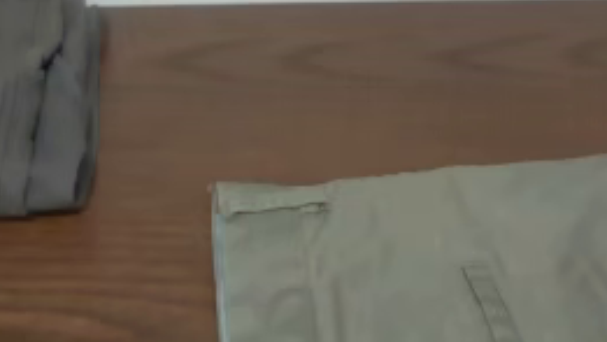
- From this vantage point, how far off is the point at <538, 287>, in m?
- 0.356 metres
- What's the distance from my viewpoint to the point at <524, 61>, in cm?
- 53.7 centimetres
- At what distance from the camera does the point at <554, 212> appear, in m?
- 0.401 metres
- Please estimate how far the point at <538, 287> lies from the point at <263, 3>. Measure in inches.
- 13.5 inches
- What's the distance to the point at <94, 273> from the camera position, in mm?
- 350 millimetres
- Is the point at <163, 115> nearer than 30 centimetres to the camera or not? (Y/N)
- N
